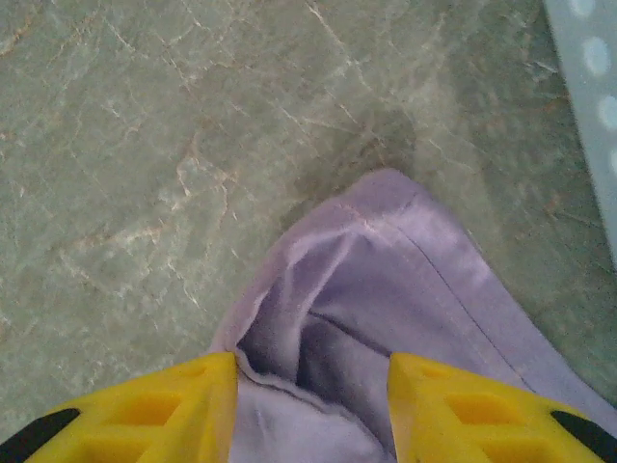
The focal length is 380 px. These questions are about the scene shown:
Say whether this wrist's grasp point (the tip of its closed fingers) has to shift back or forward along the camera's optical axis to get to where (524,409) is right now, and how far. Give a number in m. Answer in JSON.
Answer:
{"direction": "back", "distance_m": 0.029}

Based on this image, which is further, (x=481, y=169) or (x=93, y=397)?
(x=481, y=169)

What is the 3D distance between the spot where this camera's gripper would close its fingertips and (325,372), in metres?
0.059

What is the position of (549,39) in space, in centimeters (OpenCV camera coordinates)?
(7.3, -5.8, 11.4)

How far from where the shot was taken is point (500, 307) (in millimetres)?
133

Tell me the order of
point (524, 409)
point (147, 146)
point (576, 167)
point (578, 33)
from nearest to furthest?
point (524, 409)
point (578, 33)
point (576, 167)
point (147, 146)

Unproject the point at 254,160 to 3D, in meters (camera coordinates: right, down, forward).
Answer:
(-0.021, -0.024, 0.136)

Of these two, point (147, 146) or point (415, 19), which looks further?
point (147, 146)

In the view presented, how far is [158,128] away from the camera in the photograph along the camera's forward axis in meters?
0.139

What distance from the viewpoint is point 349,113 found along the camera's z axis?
127 mm

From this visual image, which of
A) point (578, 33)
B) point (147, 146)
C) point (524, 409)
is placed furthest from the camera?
point (147, 146)

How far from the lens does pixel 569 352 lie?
0.133 metres

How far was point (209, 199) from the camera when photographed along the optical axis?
0.141 m

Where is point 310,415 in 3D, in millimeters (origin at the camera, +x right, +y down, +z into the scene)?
(-1, 76, 153)

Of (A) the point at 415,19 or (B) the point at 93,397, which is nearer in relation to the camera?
(B) the point at 93,397

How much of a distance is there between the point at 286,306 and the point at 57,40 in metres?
0.130

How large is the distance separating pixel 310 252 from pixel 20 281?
130 millimetres

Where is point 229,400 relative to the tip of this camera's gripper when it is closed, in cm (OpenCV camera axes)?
(-1.9, 0.5, -0.7)

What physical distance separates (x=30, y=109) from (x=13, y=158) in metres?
0.022

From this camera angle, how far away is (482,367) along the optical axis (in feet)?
0.458

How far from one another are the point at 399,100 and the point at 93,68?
0.367 ft

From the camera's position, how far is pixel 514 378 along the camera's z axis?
0.139 m

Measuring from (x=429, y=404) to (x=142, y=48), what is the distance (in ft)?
0.467

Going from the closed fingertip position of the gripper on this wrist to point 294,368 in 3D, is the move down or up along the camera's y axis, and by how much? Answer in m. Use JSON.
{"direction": "down", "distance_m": 0.020}

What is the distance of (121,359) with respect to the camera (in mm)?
163

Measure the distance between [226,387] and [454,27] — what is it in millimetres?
122

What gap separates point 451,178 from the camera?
12.7cm
